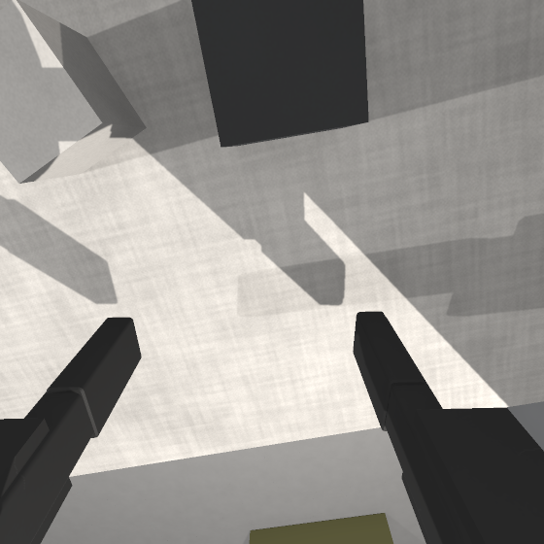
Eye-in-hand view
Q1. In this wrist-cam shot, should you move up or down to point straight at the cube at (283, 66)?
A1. up

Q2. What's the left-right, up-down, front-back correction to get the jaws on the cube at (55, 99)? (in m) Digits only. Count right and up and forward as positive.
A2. (-0.044, 0.075, -0.007)

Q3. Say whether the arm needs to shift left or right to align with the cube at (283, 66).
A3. right

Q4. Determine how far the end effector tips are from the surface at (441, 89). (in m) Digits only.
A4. 0.104

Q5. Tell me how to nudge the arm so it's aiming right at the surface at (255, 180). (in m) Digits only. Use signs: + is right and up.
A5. (0.004, 0.052)

